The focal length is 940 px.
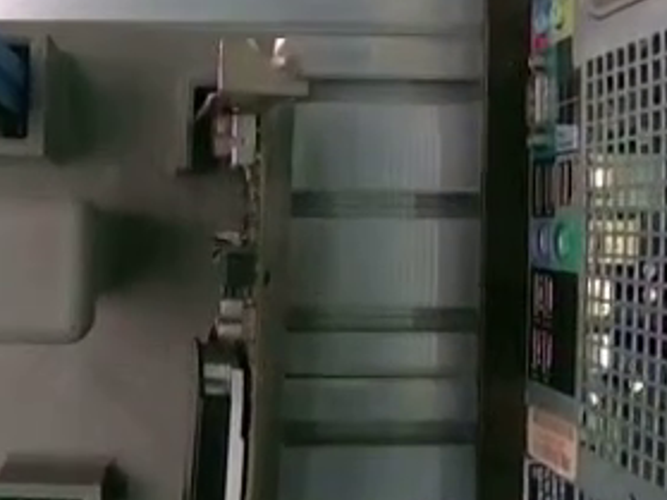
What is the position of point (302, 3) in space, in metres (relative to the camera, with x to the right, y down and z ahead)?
(-0.011, -0.084, 0.323)

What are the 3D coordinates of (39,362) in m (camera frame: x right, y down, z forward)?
(-0.099, 0.038, 0.307)

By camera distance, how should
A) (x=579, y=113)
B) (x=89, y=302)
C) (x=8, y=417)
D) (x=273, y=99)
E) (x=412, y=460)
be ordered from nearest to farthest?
(x=89, y=302)
(x=273, y=99)
(x=579, y=113)
(x=8, y=417)
(x=412, y=460)

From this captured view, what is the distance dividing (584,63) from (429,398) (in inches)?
4.85

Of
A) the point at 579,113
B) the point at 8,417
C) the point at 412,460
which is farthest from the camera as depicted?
the point at 412,460

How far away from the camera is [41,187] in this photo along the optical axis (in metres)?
0.304

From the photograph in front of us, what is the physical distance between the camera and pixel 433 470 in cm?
33.3

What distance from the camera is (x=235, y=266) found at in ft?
0.814

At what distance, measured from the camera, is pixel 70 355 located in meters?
0.308

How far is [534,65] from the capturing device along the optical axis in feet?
1.017

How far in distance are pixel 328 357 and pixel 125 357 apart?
0.229ft

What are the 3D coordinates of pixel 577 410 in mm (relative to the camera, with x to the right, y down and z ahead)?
(70, 47, 284)

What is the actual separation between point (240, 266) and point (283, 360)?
0.084 metres

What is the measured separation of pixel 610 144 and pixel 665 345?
0.059 meters

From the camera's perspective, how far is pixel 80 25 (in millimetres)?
308

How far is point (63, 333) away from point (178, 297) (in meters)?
0.140

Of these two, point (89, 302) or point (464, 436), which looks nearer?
point (89, 302)

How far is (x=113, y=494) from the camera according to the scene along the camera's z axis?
1.022 feet

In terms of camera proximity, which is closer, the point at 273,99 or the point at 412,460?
the point at 273,99

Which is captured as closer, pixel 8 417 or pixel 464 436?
pixel 8 417

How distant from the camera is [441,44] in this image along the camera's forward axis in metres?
0.330

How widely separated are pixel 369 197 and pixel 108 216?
0.089 m

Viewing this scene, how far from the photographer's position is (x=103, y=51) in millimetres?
309
